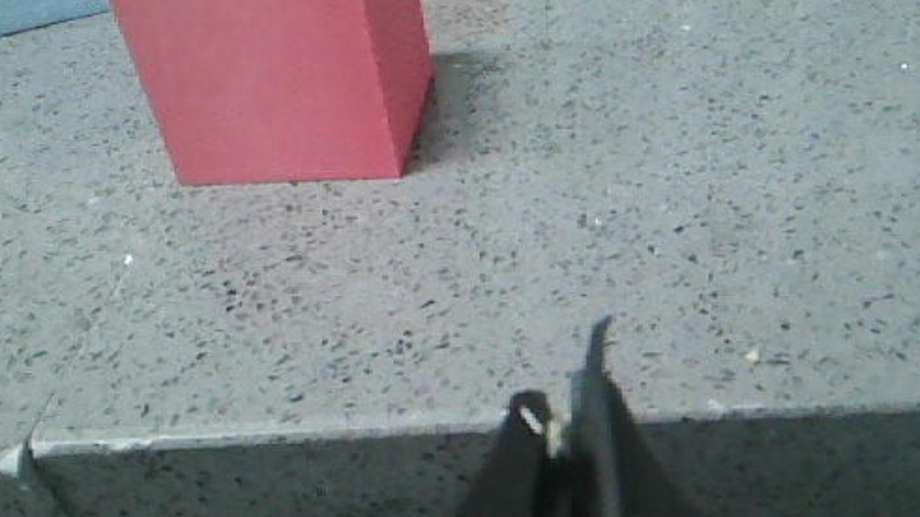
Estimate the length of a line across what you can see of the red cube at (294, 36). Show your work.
Physical size: about 8.1 cm
Edges: (129, 48), (424, 28)
Size in pixels = sqrt((424 - 129)^2 + (48 - 28)^2) = 296 px
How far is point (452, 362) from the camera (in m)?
0.192
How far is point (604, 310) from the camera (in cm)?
20.1
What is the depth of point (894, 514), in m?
0.189
